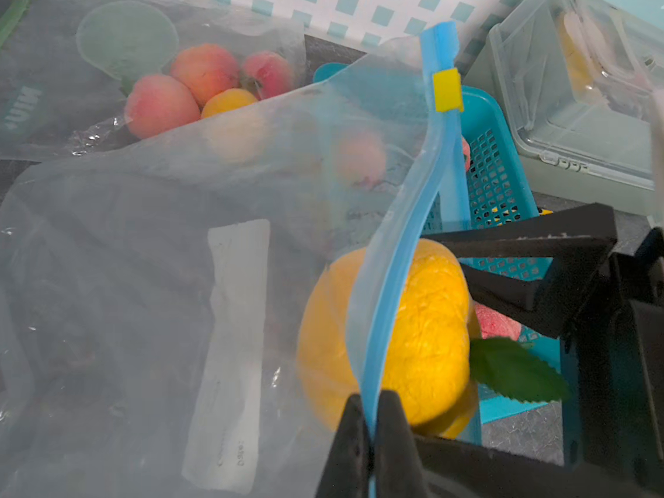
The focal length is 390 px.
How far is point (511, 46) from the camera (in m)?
0.569
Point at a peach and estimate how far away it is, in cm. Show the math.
Pixel: (204, 66)
Endpoints: (183, 83), (232, 55)
Apparent span = sqrt((232 - 183)**2 + (83 - 55)**2) = 56 px
Real span ~ 6.3 cm
Distance from the camera = focal length * real span / apparent span = 390 * 6.3 / 56 = 43.9 cm
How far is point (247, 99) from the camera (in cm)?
42.2
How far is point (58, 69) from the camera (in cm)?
42.0
